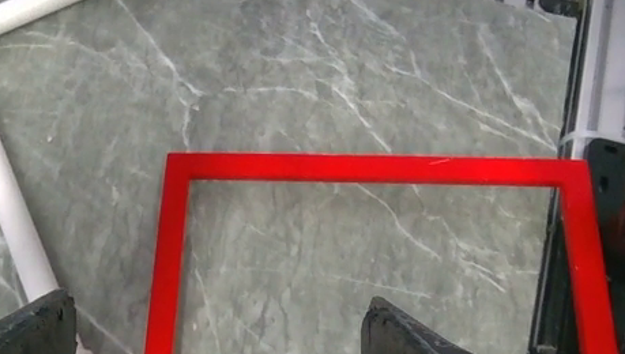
### Say whether the point at 342,327 sits closer to the lens than the point at 439,147 does. Return a boolean.
true

### The point at 439,147 from the point at 386,204, distance (cm)?
7.4cm

### From where this photo was taken, how far away is the point at 386,204 (cm)?
50.6cm

